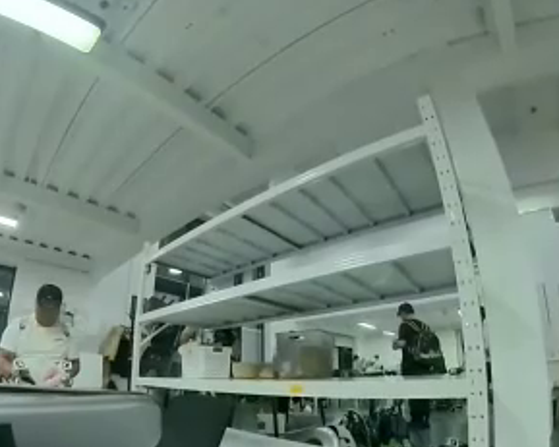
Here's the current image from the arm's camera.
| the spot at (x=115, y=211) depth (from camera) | 3.37 meters. |
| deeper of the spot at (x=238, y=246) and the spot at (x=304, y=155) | The spot at (x=304, y=155). |
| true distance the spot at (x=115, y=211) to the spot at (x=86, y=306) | 2.09 meters. |
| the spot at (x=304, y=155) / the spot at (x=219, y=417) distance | 1.92 meters. |
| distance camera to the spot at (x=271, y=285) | 1.14 meters. |
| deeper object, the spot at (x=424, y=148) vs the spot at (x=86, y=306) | The spot at (x=86, y=306). |
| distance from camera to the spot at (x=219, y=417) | 0.81 meters. |
